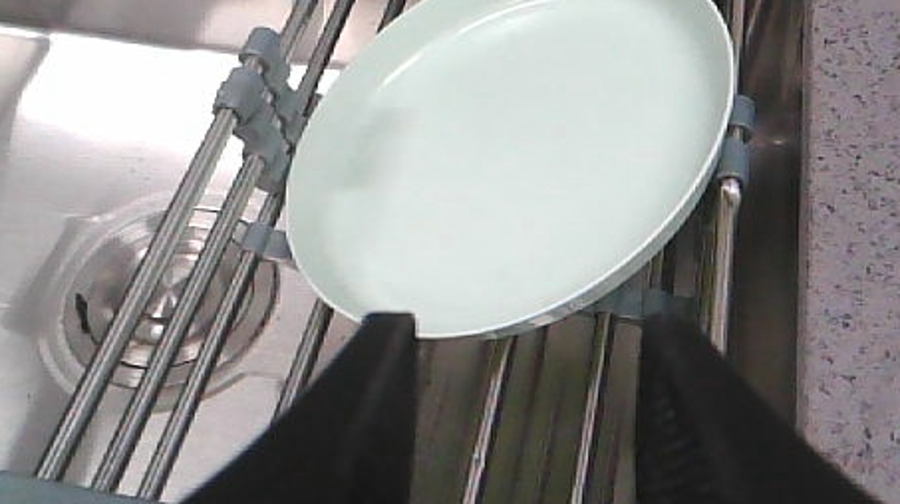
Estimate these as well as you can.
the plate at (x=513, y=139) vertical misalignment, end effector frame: 67mm down
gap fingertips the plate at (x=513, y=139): 264mm
